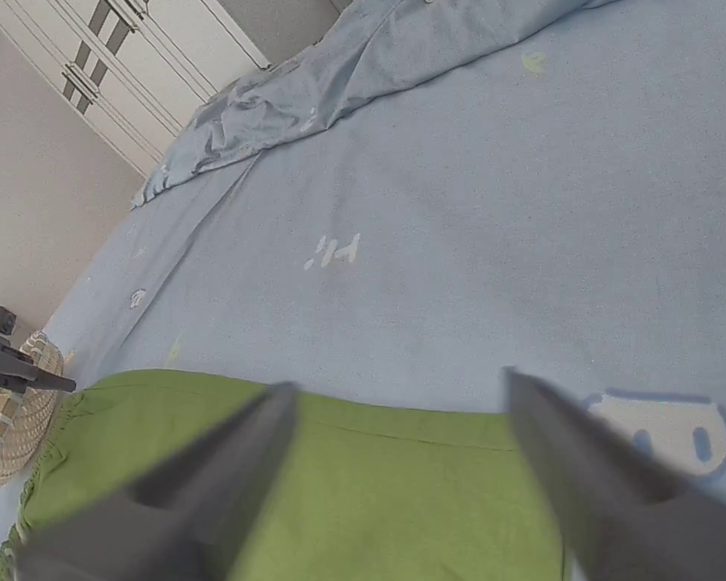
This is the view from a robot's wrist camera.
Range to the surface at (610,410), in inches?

4.9 inches.

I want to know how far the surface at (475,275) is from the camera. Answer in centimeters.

19.6 centimeters.

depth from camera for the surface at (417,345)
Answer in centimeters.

19.7 centimeters.

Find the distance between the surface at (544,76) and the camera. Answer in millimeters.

245 millimeters.

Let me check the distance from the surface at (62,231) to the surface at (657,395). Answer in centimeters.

297.5 centimeters.

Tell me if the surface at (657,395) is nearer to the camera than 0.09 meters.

No.

